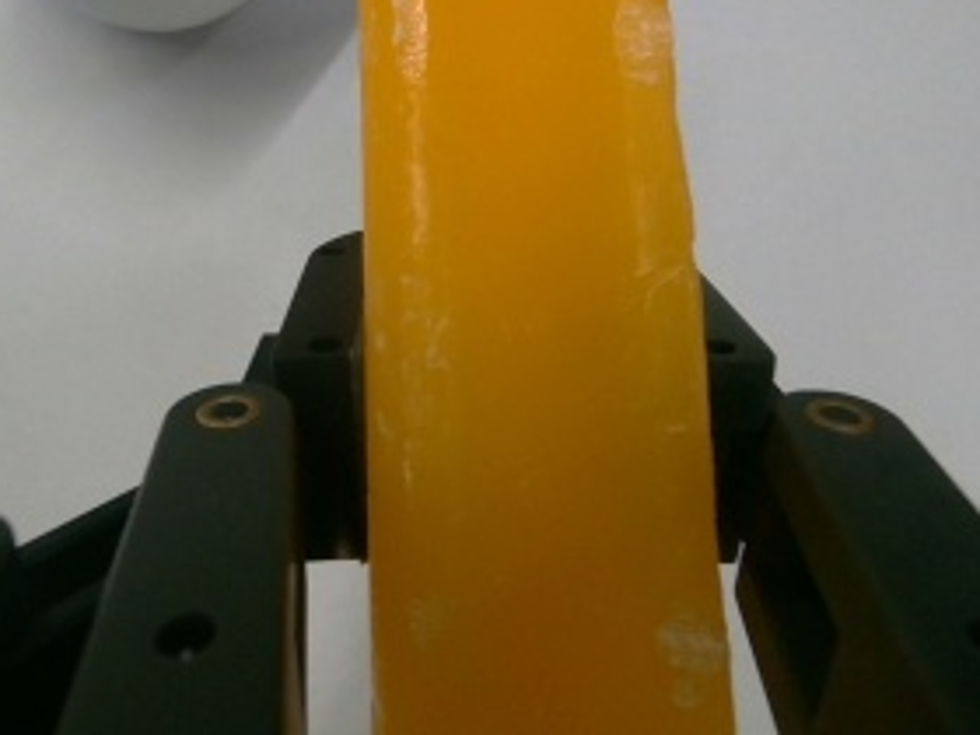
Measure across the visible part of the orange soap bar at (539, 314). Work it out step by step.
Physical size ≈ 3.3 cm
Opposite edges: (364, 319), (696, 310)
Size in pixels = sqrt((696 - 364)^2 + (319 - 310)^2) = 332 px
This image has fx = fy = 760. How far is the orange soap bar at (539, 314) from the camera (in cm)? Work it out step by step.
Distance from the camera = focal length * physical size / size in pixels = 760 * 3.3 / 332 = 7.6 cm
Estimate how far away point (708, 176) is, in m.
0.221
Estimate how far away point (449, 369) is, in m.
0.073
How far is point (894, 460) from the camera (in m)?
0.070
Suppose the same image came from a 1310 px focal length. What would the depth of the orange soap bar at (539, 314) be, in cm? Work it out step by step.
Distance from the camera = focal length * physical size / size in pixels = 1310 * 3.3 / 332 = 13.0 cm
